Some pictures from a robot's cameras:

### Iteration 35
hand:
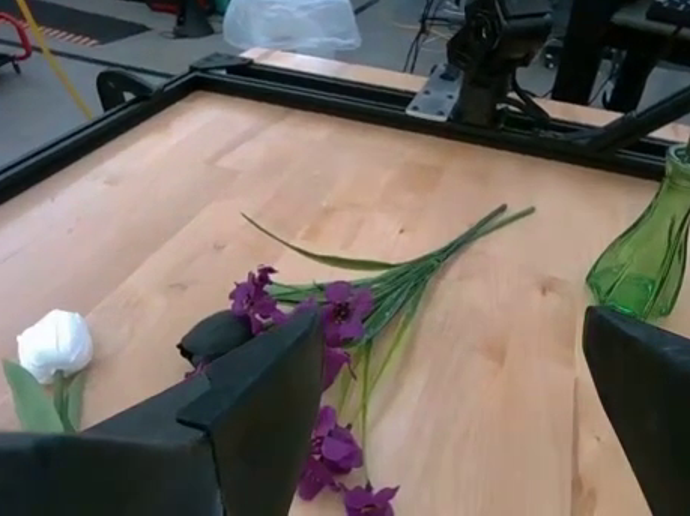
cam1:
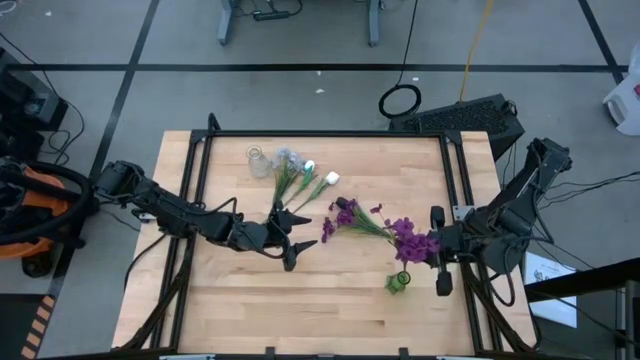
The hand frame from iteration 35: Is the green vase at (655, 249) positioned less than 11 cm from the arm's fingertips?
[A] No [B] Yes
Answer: [A]

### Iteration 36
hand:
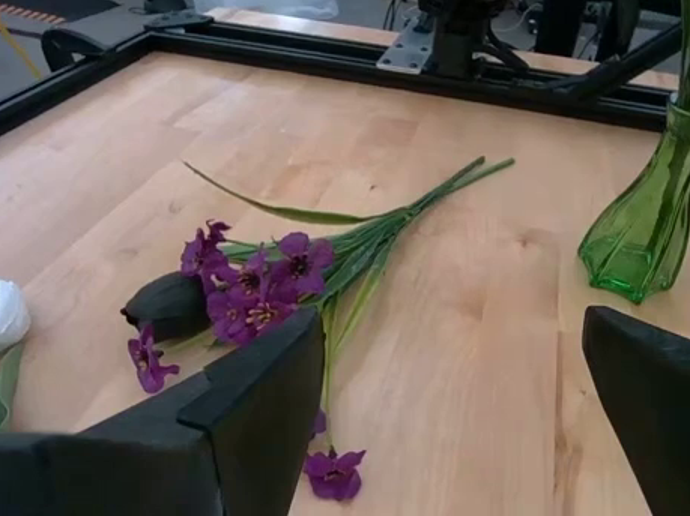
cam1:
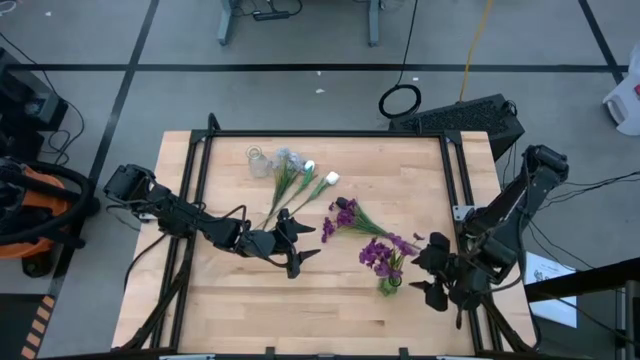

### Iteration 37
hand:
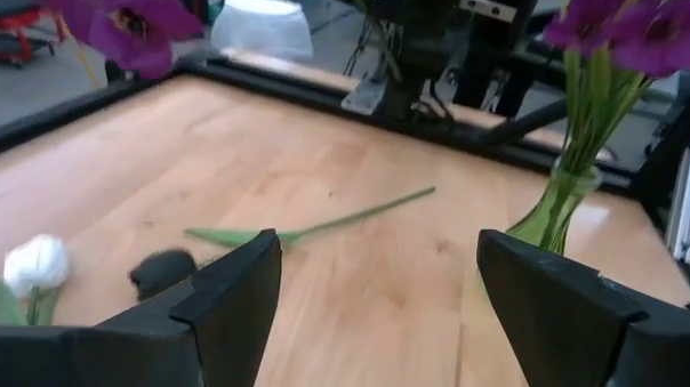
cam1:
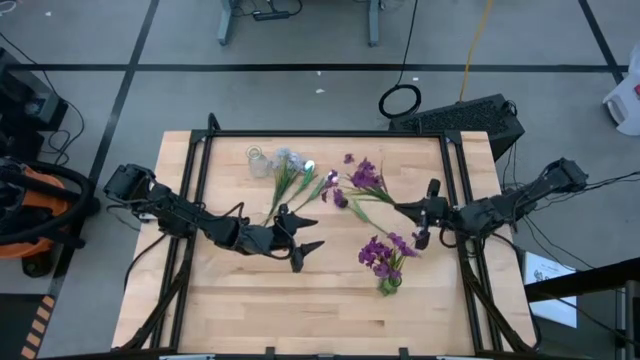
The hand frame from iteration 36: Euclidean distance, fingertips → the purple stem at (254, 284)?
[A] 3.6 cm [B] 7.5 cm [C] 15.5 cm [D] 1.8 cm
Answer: [C]
